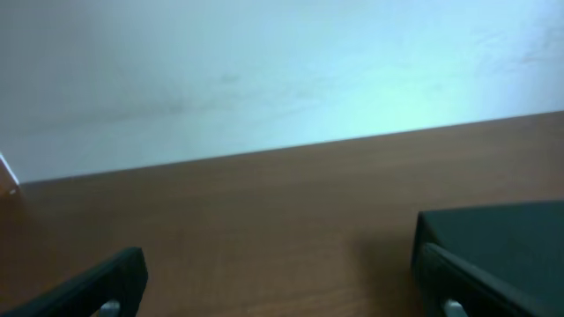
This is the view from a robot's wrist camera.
(1) How far away from the viewer does point (396, 298) sit?
Solution: about 304 millimetres
(2) Guess how far point (108, 180) is from the lens.
Solution: about 603 millimetres
(3) What is the Euclidean distance between point (472, 77) and point (396, 298)?
Solution: about 549 millimetres
(4) Camera-to-point (472, 77) range?
Solution: about 625 millimetres
(5) Camera distance of point (380, 264)?
Solution: about 347 millimetres
(6) Identify whichever of point (367, 261) and point (107, 179) lies farther from the camera.
Solution: point (107, 179)
(7) What's the depth to point (153, 269)?
Solution: about 373 millimetres
(8) Roughly how far is point (153, 269) from point (107, 179) in the actual scene?
Solution: about 327 millimetres
